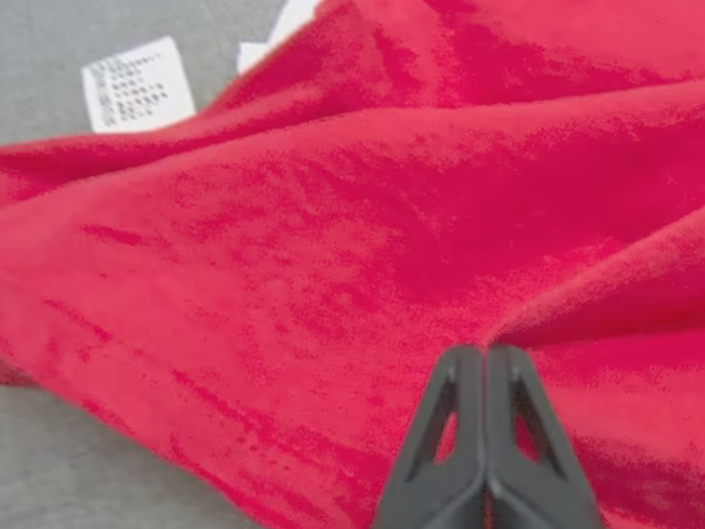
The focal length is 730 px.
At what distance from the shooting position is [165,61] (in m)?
0.21

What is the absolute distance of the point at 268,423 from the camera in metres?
0.14

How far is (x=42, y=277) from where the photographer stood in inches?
6.29

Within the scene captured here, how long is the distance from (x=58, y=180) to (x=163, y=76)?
41 millimetres

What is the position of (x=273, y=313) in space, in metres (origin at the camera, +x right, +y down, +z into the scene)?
(-0.015, 0.010, 0.154)

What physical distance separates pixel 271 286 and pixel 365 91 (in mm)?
53

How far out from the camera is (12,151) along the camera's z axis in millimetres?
189

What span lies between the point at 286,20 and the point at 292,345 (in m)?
0.15

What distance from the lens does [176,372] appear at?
14.6 cm

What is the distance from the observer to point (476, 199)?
0.16 metres

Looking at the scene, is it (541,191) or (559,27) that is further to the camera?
(559,27)

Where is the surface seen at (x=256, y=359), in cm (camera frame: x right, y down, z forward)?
(-1.8, 1.9, 14.8)

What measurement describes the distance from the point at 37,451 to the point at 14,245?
4.3 cm

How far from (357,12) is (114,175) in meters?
0.08

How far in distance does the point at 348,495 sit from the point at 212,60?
16.6 centimetres

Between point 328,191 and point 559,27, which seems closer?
point 328,191

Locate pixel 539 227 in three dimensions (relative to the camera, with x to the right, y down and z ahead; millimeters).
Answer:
(42, -8, 160)

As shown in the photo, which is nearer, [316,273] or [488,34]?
[316,273]

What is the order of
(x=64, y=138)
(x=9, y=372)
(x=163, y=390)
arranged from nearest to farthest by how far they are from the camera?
(x=163, y=390)
(x=9, y=372)
(x=64, y=138)

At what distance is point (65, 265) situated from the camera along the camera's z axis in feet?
0.53

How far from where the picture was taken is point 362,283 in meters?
0.16

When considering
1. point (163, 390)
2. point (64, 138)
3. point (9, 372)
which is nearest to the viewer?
point (163, 390)

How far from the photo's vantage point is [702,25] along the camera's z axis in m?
0.19
